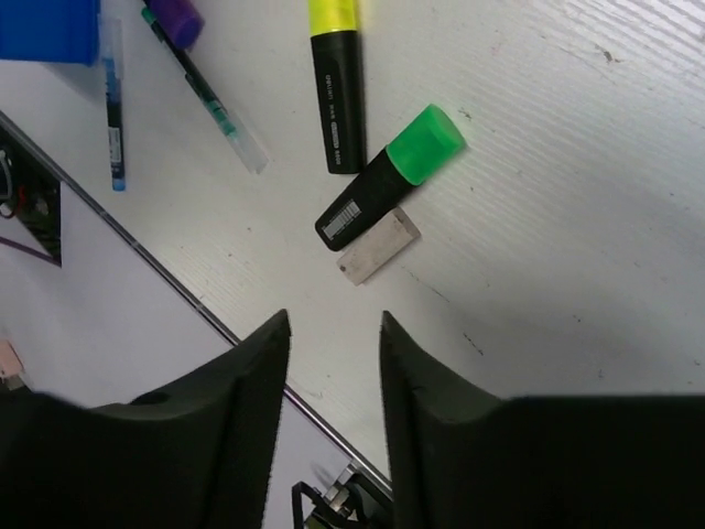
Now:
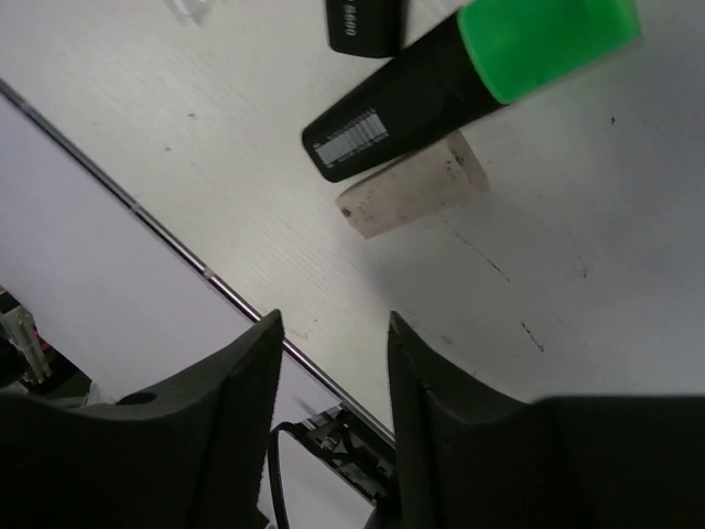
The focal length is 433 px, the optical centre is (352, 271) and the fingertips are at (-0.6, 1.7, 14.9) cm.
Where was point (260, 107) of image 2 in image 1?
[291, 215]
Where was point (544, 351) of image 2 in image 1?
[483, 354]
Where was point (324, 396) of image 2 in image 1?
[337, 458]
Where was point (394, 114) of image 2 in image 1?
[363, 199]
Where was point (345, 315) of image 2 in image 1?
[348, 364]
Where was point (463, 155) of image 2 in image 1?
[402, 219]
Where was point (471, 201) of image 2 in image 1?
[413, 248]
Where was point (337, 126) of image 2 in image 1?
[334, 212]
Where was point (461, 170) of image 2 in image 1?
[401, 225]
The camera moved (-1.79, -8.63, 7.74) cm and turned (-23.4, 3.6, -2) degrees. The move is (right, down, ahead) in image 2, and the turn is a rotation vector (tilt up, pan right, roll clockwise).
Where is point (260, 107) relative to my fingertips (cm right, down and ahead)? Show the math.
Same point in image 1: (291, 215)
Lens distortion: small
Without the rotation = (291, 215) rotated by (23.4, -3.6, 2) degrees = (257, 8)
Shift in y = 8 - 107 = -99 px
Pixels from centre = 8 - 271 = -263 px
Depth = (focal length * move down - pixels from centre * move ahead) / shift = (433 * (-8.63) - (-263) * 7.74) / (-99) = (-3736.79 - (-2035.62)) / (-99) = -1701.17 / (-99) = 17.2 cm
Right of the camera = (x - centre x) * depth / focal length = (260 - 352) * 17.2 / 433 = -3.7 cm
Down from the camera = (y - centre y) * depth / focal length = (107 - 271) * 17.2 / 433 = -6.5 cm
From the fingertips = (right, down, depth) - fingertips = (-3.7, -6.5, 17.2) - (-0.6, 1.7, 14.9) = (-3.1, -8.2, 2.3) cm
Between the fingers? no
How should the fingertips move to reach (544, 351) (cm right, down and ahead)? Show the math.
Same point in image 1: (483, 354)
Lens distortion: small
Without the rotation = (483, 354) rotated by (23.4, -3.6, 2) degrees = (454, 179)
Shift in y = 179 - 351 = -172 px
Pixels from centre = 179 - 271 = -92 px
Depth = (focal length * move down - pixels from centre * move ahead) / shift = (433 * (-8.63) - (-92) * 7.74) / (-172) = (-3736.79 - (-712.08)) / (-172) = -3024.71 / (-172) = 17.6 cm
Right of the camera = (x - centre x) * depth / focal length = (544 - 352) * 17.6 / 433 = 7.8 cm
Down from the camera = (y - centre y) * depth / focal length = (351 - 271) * 17.6 / 433 = 3.3 cm
From the fingertips = (right, down, depth) - fingertips = (7.8, 3.3, 17.6) - (-0.6, 1.7, 14.9) = (8.4, 1.6, 2.7) cm
Between the fingers? no
